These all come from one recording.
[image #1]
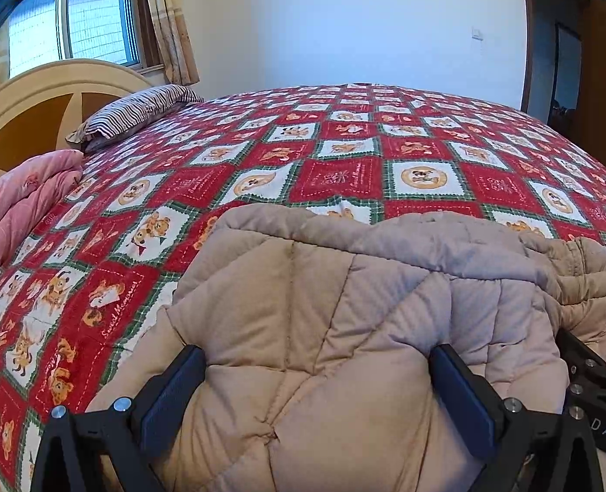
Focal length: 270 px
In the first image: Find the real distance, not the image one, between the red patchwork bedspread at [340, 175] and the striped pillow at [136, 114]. About 1006 mm.
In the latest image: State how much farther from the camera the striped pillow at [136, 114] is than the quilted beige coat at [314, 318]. Roughly 727 mm.
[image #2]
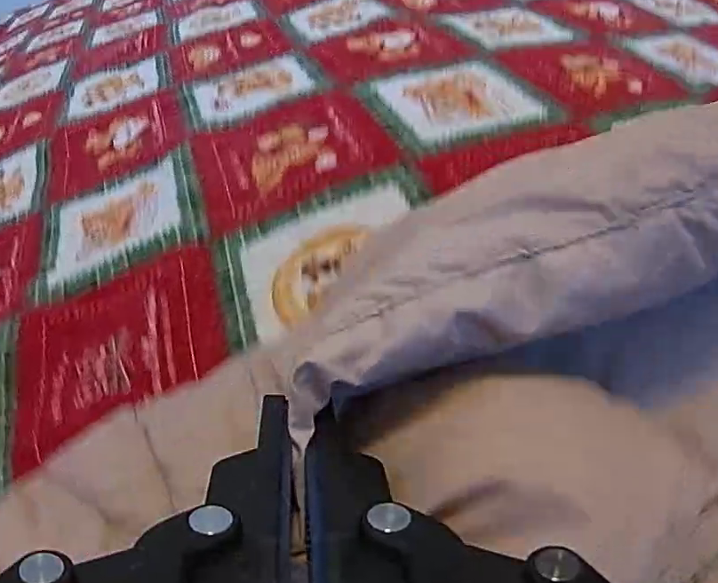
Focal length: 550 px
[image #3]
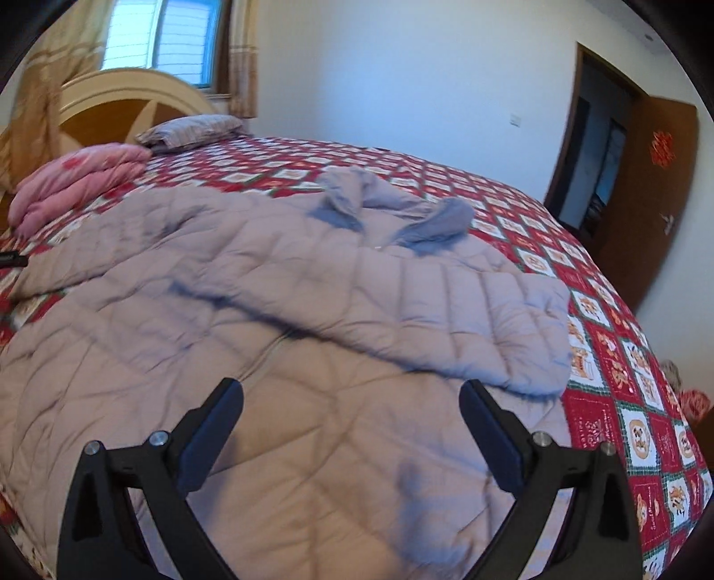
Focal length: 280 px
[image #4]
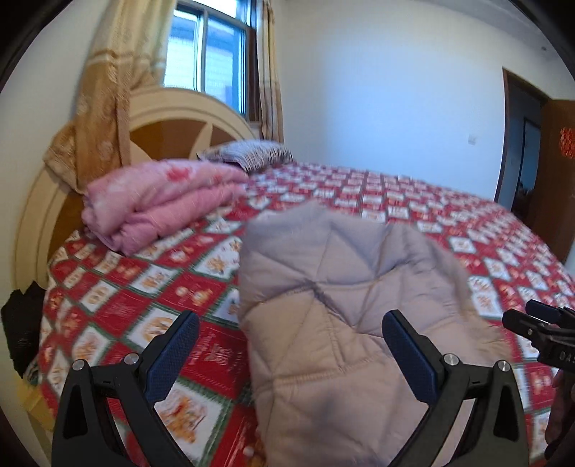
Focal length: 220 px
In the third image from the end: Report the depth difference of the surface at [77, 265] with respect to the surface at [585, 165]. The gap is 99 mm.
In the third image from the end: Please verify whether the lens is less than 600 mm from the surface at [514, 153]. yes
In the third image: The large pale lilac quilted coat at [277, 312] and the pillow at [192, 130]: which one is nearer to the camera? Should be the large pale lilac quilted coat.
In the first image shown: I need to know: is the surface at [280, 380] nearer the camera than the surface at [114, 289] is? yes
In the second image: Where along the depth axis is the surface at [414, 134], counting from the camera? Roughly 262 mm.
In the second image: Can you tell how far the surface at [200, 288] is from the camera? Its depth is about 211 mm.
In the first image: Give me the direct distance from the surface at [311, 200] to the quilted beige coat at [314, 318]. They're about 169 mm apart.
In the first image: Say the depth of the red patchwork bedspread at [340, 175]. The red patchwork bedspread at [340, 175] sits about 285 mm away.
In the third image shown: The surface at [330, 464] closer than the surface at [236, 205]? yes
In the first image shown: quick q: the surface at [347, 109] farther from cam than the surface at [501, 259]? yes
